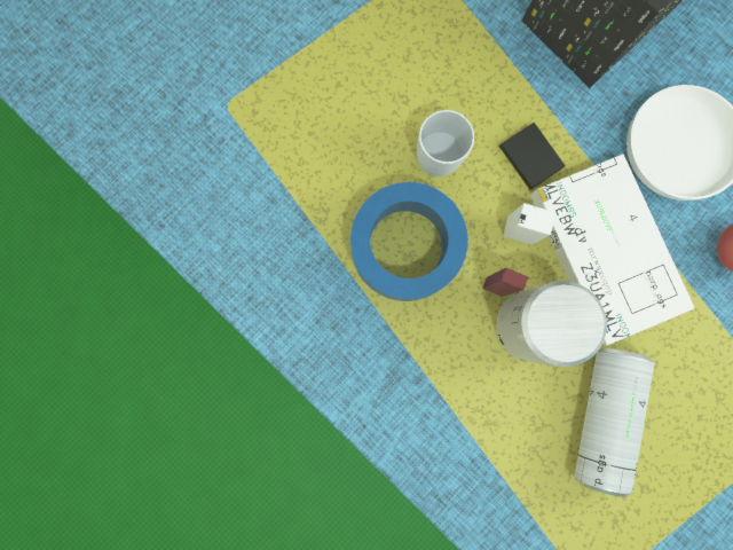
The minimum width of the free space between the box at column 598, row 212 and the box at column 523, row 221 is 0.6 centimetres.
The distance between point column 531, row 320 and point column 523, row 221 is 10.6 centimetres.
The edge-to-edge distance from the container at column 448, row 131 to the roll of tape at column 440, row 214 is 2.1 centimetres.
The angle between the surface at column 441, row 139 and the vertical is 89 degrees.
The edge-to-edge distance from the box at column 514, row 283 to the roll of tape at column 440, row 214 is 3.3 centimetres.
